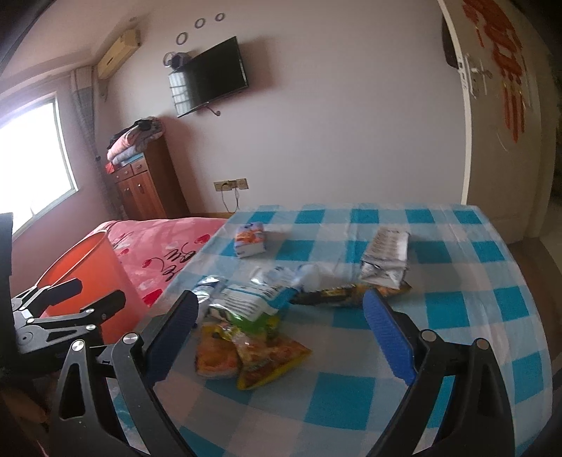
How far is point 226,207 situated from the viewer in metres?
1.93

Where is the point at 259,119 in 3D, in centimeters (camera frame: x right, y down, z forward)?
(-16.5, -79.6, 137.4)

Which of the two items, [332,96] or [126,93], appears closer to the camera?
[332,96]

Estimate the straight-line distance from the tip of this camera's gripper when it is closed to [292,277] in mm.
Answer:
150

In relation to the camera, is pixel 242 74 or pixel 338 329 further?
pixel 242 74

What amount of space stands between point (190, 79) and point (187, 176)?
94.5 cm

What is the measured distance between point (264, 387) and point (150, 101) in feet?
7.85

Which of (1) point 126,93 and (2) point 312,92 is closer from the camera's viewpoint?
(2) point 312,92

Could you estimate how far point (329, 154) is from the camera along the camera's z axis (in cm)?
135.2

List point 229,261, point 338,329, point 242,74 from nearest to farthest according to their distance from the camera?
point 338,329
point 229,261
point 242,74

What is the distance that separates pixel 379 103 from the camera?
1.04 metres

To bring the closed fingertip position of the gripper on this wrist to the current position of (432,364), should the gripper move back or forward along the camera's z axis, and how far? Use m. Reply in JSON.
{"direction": "back", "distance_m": 0.078}

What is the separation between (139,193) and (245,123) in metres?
1.34

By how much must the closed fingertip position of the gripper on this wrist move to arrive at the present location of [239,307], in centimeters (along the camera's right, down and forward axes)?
(-4.6, 4.0, 8.3)

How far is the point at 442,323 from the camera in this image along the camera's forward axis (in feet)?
0.59

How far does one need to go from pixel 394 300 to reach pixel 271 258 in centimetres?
20.4

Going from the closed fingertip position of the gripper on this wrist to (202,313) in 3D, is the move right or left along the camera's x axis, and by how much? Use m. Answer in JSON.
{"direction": "left", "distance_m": 0.105}

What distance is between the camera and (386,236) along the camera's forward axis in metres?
0.29

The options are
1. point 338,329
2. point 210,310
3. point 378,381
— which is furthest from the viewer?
point 210,310

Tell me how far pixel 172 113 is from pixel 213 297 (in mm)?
1967

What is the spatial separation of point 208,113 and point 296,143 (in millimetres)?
773

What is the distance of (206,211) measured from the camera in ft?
6.78

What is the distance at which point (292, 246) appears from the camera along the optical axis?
37.4 cm

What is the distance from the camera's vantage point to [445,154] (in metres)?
1.02

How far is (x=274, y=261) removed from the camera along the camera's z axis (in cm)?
35.0

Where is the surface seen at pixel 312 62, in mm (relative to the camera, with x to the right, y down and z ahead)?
(179, -1055, 1031)

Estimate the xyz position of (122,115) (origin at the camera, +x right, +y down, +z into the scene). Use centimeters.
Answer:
(-191.7, -139.6, 175.3)
